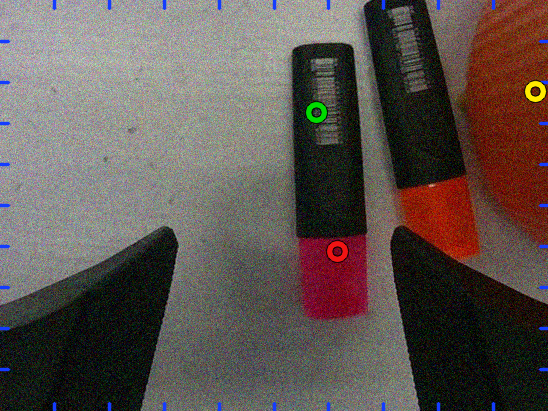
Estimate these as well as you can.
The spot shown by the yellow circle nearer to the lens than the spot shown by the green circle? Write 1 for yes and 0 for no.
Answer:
1
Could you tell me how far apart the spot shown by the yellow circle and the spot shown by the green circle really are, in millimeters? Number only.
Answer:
75
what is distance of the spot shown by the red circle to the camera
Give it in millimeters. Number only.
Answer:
167
